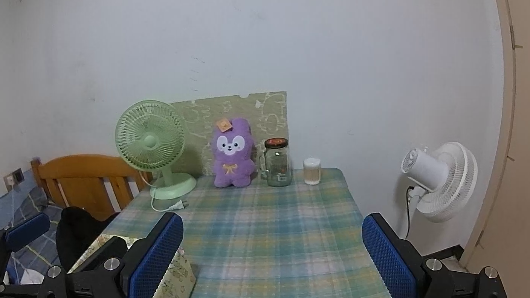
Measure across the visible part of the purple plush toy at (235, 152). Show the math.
True size ≈ 12.0 cm
Edges: (214, 154), (251, 151)
Apparent size = √((251 − 214)² + (154 − 151)²) = 37 px
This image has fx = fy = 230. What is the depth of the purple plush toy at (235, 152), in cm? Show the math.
Distance = focal length × true size / apparent size = 230 × 12.0 / 37 = 74.6 cm
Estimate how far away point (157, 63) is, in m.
0.715
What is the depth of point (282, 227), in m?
0.532
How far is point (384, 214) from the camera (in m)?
0.899
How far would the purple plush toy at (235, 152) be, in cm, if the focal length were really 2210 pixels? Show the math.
Distance = focal length × true size / apparent size = 2210 × 12.0 / 37 = 716.8 cm
